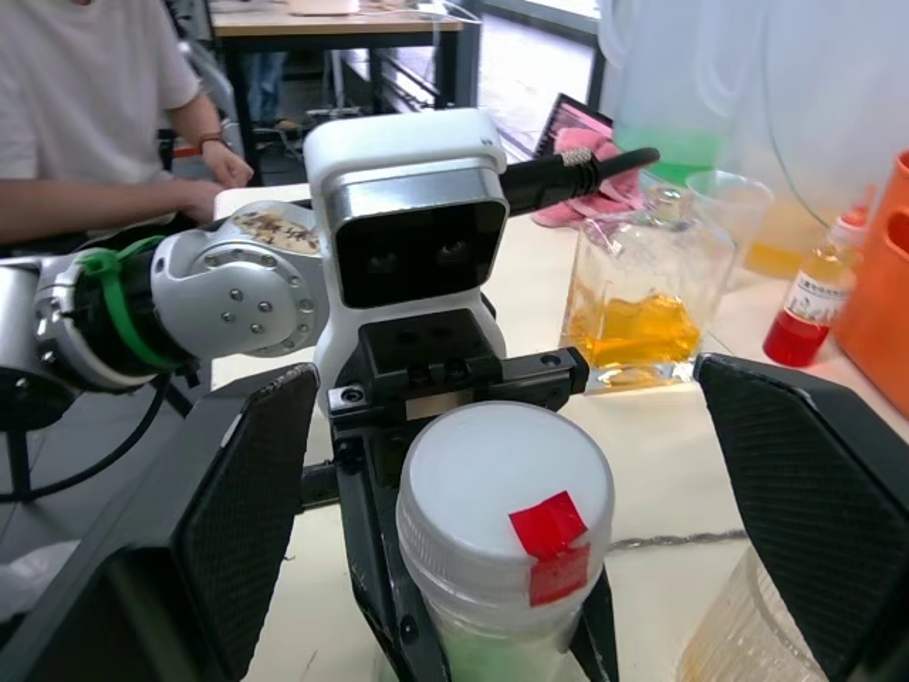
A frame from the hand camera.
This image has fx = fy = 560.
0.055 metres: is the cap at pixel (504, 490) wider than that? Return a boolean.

false

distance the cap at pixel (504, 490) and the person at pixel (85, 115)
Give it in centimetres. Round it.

104 centimetres

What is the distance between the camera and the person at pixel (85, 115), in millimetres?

868 millimetres

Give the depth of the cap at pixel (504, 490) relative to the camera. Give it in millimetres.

99 millimetres

